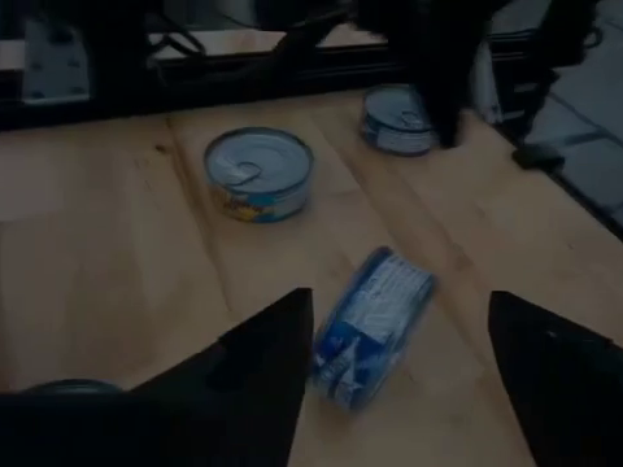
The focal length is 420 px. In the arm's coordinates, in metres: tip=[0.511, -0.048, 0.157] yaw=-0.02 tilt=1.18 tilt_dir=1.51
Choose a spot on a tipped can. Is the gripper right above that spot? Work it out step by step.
Tipped can: pixel (367, 323)
Going straight down, the gripper lands: below the picture
Offset right in the picture ≈ -0.005 m
Offset up in the picture ≈ 0.048 m
Picture right, in the arm's axes = (cos(yaw), sin(yaw)) = (cos(-0.02), sin(-0.02)) = (1.000, -0.020)
Picture up, in the arm's axes = (-sin(yaw), cos(yaw)) = (0.020, 1.000)
Move = offset right × picture right + offset up × picture up = -0.005 × (1.000, -0.020) + 0.048 × (0.020, 1.000) = (-0.004, 0.048) m
New position = tip + move = (0.511, -0.048) + (-0.004, 0.048) = (0.507, 0.000) m
Length of the move = √((-0.004)² + 0.048²) = 0.048 m
Lined up (within 0.02 m)? 0.048 ≥ 0.02, so no
